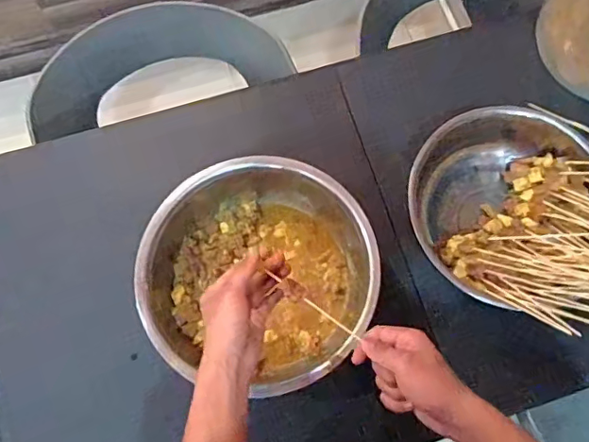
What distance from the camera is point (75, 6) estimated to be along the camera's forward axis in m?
1.524

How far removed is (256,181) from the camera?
30.79 inches

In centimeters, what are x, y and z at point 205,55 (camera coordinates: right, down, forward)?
(-16.5, -30.9, 99.9)

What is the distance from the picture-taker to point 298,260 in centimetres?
76.4

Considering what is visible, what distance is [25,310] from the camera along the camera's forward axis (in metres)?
0.828

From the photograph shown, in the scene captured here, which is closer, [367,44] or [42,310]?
[42,310]

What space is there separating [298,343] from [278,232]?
16.0 cm

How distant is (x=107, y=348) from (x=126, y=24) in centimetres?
55.4

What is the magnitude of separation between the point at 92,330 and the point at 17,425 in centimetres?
18.0

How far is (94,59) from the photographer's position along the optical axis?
0.931m

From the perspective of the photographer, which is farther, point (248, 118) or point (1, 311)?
point (248, 118)

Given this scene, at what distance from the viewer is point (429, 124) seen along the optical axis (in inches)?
36.53

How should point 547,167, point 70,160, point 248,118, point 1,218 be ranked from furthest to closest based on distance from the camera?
point 248,118 > point 70,160 > point 1,218 > point 547,167

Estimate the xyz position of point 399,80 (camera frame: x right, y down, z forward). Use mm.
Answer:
(188, -250, 935)

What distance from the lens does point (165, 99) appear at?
0.998 metres

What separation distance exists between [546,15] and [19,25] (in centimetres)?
140.4

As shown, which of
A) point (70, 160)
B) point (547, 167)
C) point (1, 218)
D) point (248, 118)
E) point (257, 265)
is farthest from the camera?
point (248, 118)

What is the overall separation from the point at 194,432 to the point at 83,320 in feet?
1.612

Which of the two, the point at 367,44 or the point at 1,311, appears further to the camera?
the point at 367,44

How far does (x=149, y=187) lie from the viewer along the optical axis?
99.1 centimetres

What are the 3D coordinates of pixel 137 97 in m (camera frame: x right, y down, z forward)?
(-0.283, -0.223, 0.977)

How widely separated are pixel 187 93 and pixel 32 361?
0.524m

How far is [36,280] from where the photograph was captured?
852 millimetres
